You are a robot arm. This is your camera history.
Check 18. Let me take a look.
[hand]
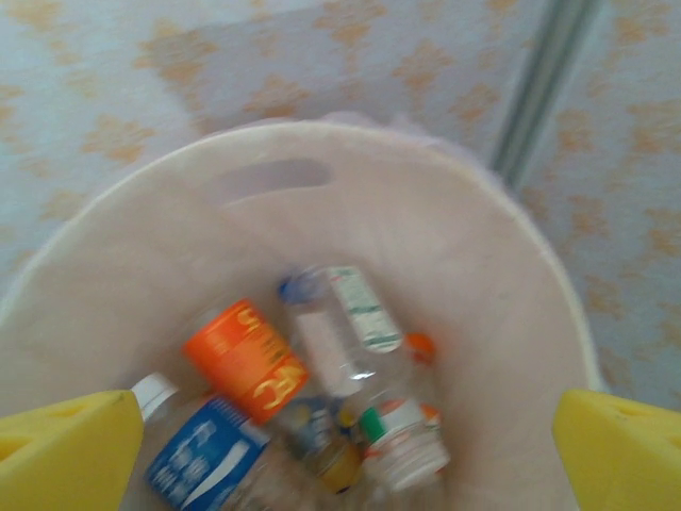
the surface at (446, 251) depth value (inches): 10.7
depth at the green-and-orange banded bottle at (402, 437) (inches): 10.1
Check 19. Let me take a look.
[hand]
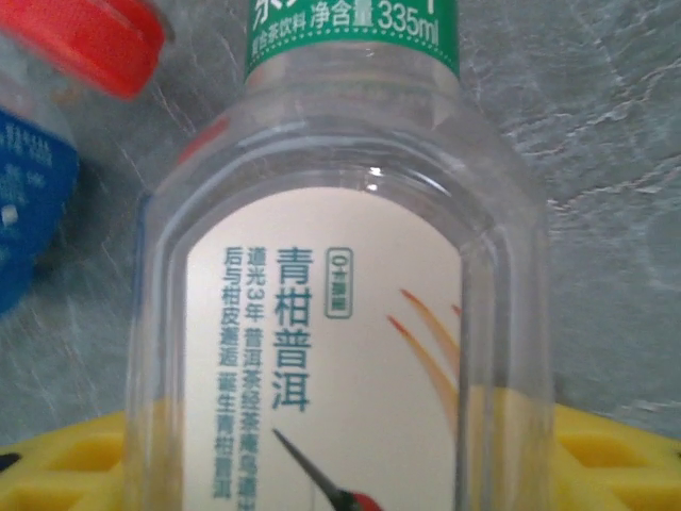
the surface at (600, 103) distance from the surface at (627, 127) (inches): 0.3
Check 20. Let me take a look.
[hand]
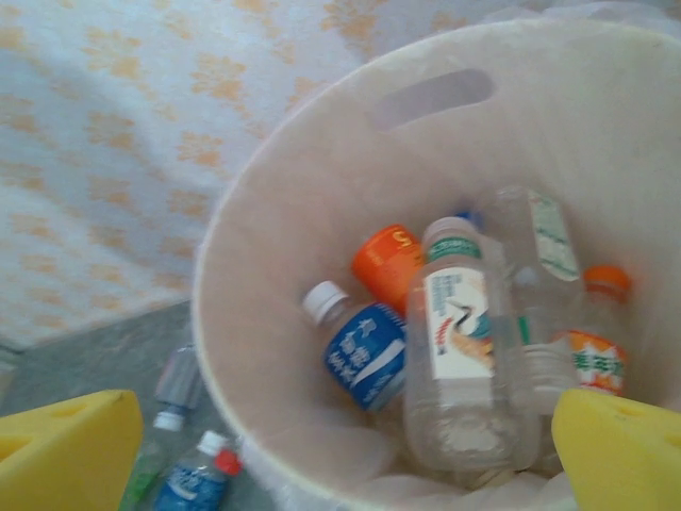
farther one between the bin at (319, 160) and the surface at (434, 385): bin at (319, 160)
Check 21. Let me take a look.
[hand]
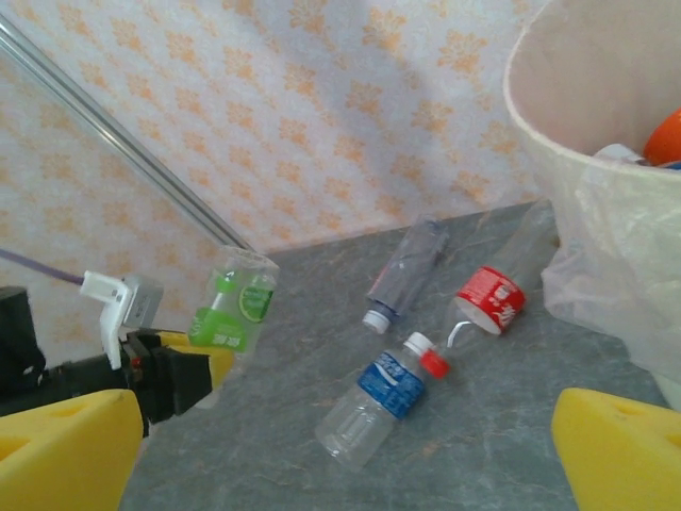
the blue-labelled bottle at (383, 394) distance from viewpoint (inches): 17.1
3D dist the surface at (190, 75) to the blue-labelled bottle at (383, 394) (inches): 21.4
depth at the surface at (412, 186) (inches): 25.7
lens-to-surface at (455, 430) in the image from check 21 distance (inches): 16.6
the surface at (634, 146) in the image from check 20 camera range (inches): 9.1
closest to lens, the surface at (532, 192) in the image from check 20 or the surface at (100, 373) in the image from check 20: surface at (532, 192) in the image from check 20
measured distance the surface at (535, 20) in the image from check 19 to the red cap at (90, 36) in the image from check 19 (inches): 4.1
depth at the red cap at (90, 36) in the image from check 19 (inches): 3.3
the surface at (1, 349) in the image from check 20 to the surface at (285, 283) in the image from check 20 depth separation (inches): 19.8
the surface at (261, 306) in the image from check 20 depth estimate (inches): 10.2
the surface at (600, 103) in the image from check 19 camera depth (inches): 4.0
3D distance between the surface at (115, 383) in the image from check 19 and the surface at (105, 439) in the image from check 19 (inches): 1.9
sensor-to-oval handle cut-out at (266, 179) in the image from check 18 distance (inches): 11.0
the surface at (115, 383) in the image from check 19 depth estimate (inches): 4.5
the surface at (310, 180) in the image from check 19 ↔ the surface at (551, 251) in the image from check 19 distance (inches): 2.6
